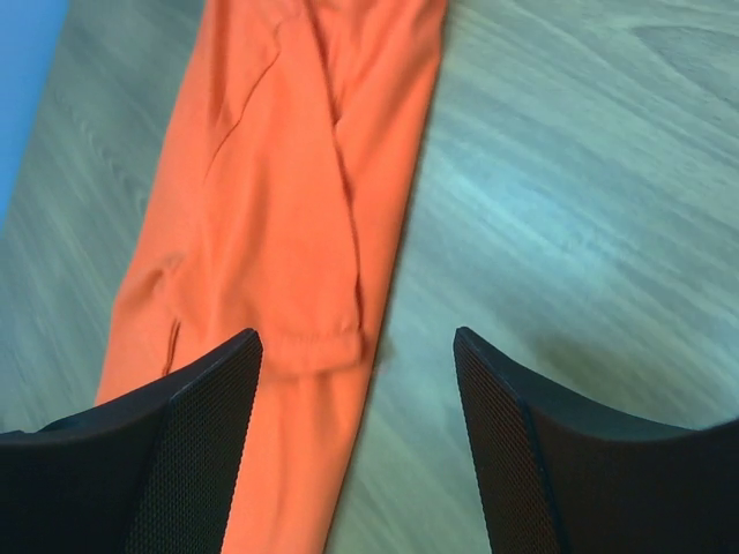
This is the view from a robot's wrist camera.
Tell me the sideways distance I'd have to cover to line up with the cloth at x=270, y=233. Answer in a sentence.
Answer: Laterally, the cloth at x=270, y=233 lies away from the gripper tips by 53 millimetres to the left.
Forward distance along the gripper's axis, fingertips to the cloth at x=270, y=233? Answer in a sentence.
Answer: The cloth at x=270, y=233 lies ahead of the gripper tips, along the gripper axis, by 111 millimetres.
